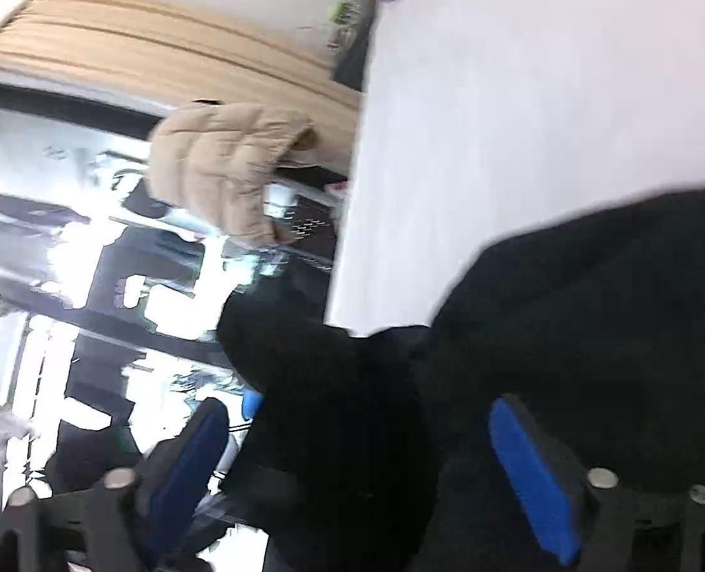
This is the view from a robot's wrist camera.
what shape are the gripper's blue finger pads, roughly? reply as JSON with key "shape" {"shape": "elongated strip"}
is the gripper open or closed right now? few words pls open, fingers spread apart
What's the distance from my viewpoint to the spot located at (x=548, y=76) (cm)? 28.2
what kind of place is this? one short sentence It's a bright indoor room, looks like an office or lab, with a white tabletop-like surface in view.
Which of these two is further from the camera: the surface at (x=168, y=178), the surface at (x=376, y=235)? surface at (x=168, y=178)
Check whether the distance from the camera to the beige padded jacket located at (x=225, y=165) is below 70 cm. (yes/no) no
